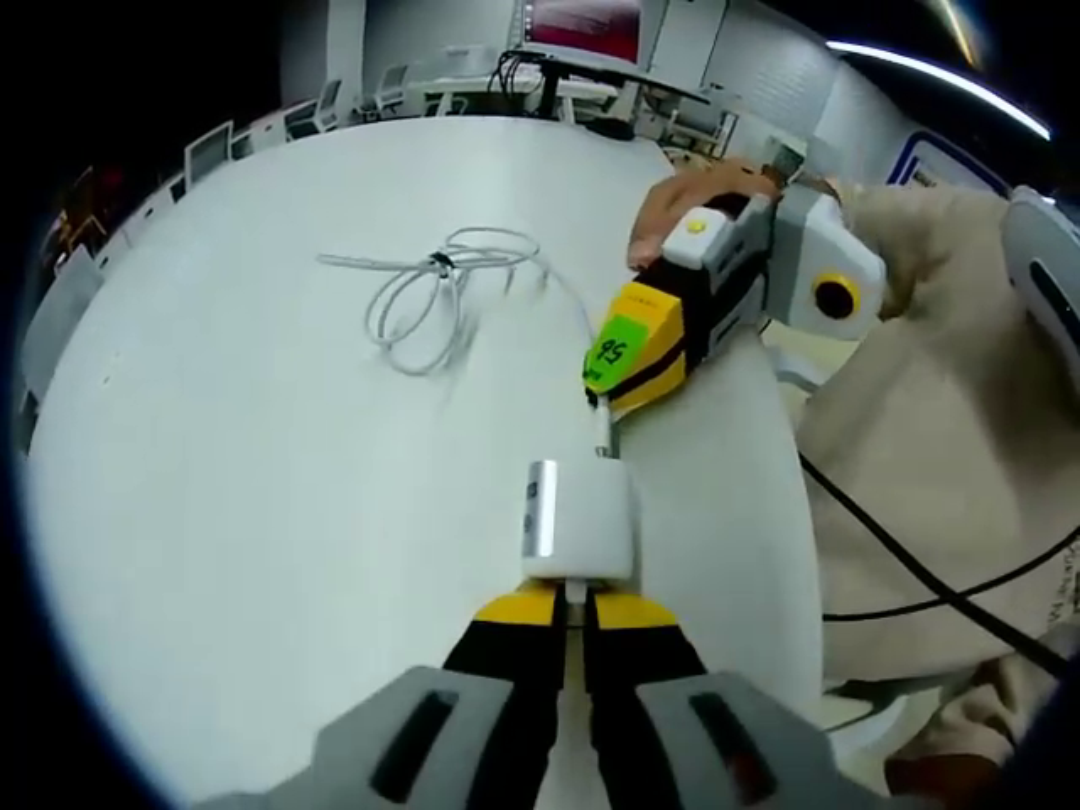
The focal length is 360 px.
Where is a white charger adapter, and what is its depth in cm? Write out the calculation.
Pixel: (577, 515)
Endpoints: (524, 515), (632, 520)
Size in the image = sqrt((632 - 524)^2 + (520 - 515)^2) = 108 px
True size ≈ 3.4 cm
Distance = focal length * true size / size in the image = 360 * 3.4 / 108 = 11.3 cm
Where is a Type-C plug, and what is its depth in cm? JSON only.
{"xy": [603, 444], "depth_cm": 13.8}
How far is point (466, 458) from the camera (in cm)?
15.2
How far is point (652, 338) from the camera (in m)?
0.131
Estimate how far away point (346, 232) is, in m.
0.237
